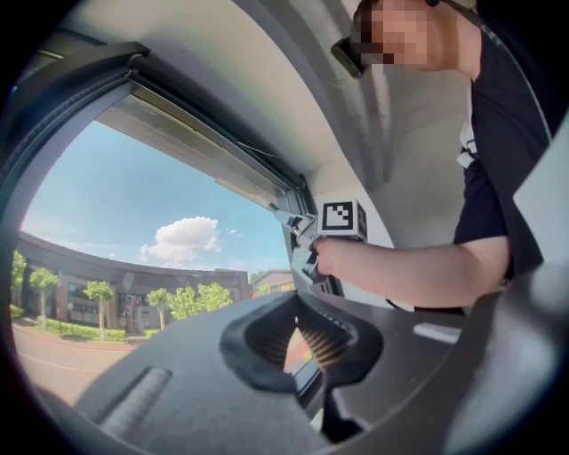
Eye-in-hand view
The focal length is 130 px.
Q1. How far apart are the surface at (x=178, y=203) and the surface at (x=413, y=227) in real space, point to point? Measure in centimeters.
A1. 179.2 centimetres

Q2. For my depth test, please say which of the surface at (x=315, y=328) and the surface at (x=178, y=203) is the farther object.
A2. The surface at (x=178, y=203)

Q3. How much distance separates the camera from the surface at (x=360, y=219)? Measure in centimeters.
A3. 20.3 centimetres

Q4. So how far away from us is the surface at (x=292, y=171) in this picture? Measure in centimeters.
A4. 63.6 centimetres

